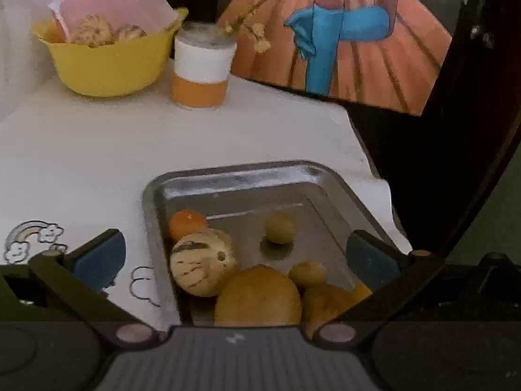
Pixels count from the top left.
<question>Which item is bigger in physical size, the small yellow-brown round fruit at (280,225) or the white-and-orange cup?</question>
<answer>The white-and-orange cup.</answer>
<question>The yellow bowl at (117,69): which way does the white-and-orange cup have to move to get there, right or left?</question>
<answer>Left.</answer>
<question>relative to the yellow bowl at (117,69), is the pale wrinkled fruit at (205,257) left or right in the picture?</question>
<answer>Right.</answer>
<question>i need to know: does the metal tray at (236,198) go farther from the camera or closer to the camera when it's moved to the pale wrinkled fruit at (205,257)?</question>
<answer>Closer.</answer>
